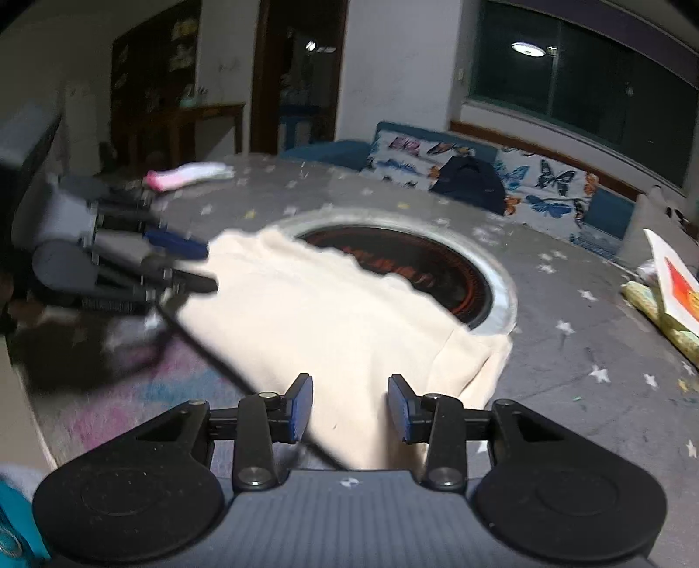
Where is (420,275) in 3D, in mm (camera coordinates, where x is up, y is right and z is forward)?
(29, 77, 346)

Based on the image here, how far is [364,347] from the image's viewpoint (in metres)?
0.206

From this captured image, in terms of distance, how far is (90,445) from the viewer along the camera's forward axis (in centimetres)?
13.7

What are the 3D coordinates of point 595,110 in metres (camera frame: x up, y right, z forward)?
(1.499, 1.926, 1.641)

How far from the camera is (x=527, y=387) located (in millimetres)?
215

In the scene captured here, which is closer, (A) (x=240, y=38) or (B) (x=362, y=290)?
(B) (x=362, y=290)

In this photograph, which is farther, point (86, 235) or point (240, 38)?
point (240, 38)

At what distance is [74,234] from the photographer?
14.9cm

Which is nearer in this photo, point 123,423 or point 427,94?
point 123,423

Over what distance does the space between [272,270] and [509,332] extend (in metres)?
0.221

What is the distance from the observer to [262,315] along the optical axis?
22.2 centimetres

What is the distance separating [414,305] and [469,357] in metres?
0.068

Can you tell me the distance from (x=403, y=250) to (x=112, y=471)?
14.93 inches

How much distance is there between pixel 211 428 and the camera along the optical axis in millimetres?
80

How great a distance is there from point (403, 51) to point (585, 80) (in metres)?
1.496

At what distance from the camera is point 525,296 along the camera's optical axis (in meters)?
0.327

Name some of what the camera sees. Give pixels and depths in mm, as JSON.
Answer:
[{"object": "dim doorway", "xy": [297, 79], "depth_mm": 3084}]

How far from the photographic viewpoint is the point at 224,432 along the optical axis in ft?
0.268
